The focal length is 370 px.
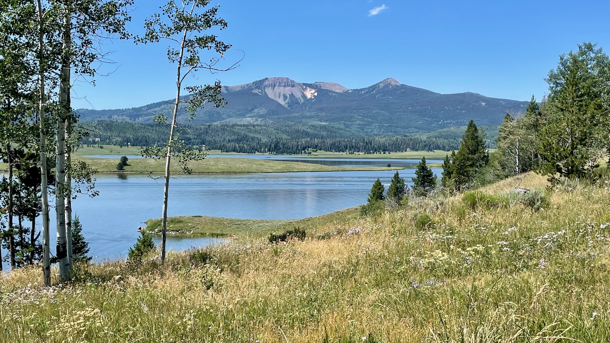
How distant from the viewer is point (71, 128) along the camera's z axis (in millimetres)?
9820

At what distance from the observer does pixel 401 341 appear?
3258mm

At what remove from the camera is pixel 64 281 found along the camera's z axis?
9.50m

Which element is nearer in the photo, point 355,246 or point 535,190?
point 355,246

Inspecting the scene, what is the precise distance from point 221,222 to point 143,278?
4836 centimetres

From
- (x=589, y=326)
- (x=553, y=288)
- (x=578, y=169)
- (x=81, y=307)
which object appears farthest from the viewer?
(x=578, y=169)

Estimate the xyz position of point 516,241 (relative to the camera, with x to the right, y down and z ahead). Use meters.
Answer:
(3.74, 1.24, 6.57)

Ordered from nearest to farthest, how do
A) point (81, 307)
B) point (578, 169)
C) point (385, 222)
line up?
point (81, 307)
point (385, 222)
point (578, 169)

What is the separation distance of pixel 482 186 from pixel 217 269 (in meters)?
26.8

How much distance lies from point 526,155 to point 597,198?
4825cm

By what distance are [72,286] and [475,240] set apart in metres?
8.76

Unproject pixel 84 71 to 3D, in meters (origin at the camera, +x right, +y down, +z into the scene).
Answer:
(-5.99, -2.71, 10.09)

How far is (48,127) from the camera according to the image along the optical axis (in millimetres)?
9055

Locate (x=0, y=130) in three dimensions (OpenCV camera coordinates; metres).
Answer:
(-6.83, -0.92, 8.34)

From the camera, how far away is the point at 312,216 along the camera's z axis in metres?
61.9

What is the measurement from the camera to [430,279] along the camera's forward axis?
542cm

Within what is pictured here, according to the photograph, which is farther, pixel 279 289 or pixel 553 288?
pixel 279 289

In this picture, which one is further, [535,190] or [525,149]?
[525,149]

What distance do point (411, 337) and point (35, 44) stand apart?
34.4 feet

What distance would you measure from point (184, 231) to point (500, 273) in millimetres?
50969

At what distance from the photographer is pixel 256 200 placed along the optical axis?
7900 cm

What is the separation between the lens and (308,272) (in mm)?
6883

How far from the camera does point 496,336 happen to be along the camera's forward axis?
2.90 meters
